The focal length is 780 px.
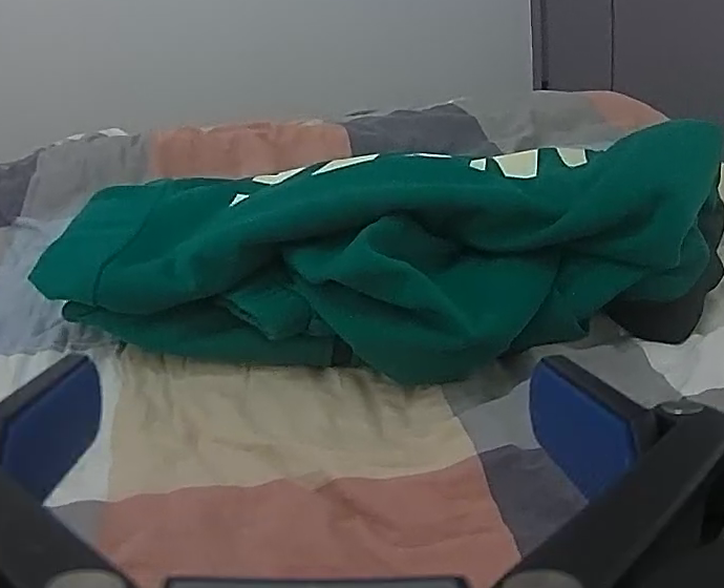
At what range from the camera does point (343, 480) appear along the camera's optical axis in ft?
1.600

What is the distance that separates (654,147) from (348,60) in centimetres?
162.2

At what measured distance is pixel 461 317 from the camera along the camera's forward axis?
51.2 centimetres

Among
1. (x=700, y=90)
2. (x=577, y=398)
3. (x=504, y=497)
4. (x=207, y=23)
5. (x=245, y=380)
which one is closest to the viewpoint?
(x=577, y=398)

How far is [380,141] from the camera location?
943 millimetres

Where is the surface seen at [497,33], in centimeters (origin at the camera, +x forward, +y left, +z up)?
(212.6, -40.1, 74.6)

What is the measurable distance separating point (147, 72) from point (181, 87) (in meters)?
0.101

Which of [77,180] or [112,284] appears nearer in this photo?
[112,284]

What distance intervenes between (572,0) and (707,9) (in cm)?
60.9

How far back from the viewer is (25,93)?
6.187ft

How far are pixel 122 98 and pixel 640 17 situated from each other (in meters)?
1.345

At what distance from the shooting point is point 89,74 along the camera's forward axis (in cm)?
190.9

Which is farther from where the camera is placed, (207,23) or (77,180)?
(207,23)

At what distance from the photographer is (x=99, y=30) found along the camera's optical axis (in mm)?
1861

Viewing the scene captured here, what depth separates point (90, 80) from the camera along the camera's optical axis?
191.9 cm

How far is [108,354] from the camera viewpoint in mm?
618

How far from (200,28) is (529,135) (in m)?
1.284

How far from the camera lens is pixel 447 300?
1.669 ft

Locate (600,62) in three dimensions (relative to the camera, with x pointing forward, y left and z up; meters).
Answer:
(1.847, -0.617, 0.576)

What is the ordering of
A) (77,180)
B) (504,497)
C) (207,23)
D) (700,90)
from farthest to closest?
(207,23)
(700,90)
(77,180)
(504,497)

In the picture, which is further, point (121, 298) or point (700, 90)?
point (700, 90)

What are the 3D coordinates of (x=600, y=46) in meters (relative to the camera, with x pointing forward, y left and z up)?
(1.829, -0.615, 0.613)

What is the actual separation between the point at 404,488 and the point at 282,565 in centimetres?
9.5
